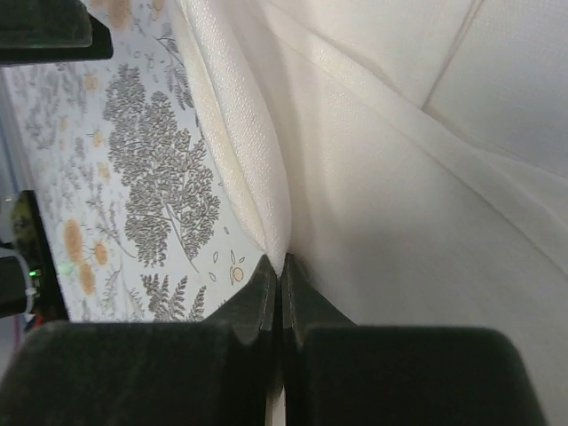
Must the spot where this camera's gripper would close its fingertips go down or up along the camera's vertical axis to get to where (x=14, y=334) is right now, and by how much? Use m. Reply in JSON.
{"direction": "down", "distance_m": 0.133}

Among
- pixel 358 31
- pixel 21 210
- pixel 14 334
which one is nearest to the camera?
pixel 358 31

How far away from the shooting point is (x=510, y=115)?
0.105 meters

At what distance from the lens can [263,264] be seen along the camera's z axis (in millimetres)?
129

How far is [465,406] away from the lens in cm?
2.9

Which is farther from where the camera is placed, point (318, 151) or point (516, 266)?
point (318, 151)

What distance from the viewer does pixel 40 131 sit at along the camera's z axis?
1.162ft

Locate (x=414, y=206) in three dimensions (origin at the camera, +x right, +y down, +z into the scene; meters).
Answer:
(0.047, -0.004, 0.126)

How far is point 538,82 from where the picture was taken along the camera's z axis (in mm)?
101

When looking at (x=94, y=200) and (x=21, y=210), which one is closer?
(x=94, y=200)

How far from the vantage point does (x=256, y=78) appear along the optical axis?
15.0cm

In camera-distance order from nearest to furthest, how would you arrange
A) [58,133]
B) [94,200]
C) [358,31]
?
[358,31] < [94,200] < [58,133]

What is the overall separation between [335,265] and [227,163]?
61 millimetres

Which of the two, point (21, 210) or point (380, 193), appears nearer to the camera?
point (380, 193)

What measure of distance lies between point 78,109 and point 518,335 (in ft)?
1.107

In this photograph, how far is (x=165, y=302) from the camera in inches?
9.15

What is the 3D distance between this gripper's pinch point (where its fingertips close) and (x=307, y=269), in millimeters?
13

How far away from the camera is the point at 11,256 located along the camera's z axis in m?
0.367

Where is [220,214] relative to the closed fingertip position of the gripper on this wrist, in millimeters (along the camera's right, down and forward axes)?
(-34, -21, 44)

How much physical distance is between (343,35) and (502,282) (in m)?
0.106

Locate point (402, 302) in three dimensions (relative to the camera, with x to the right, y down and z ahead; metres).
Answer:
(0.044, 0.032, 0.131)

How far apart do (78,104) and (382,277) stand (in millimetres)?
292

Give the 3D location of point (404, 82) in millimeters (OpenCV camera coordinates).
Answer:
(43, -48, 123)

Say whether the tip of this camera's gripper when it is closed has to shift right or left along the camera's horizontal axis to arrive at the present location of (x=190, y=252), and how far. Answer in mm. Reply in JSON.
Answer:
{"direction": "left", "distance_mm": 56}

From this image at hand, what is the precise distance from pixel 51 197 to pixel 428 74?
14.30 inches

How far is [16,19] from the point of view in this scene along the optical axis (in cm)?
10.4

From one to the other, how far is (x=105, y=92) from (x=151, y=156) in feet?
0.265
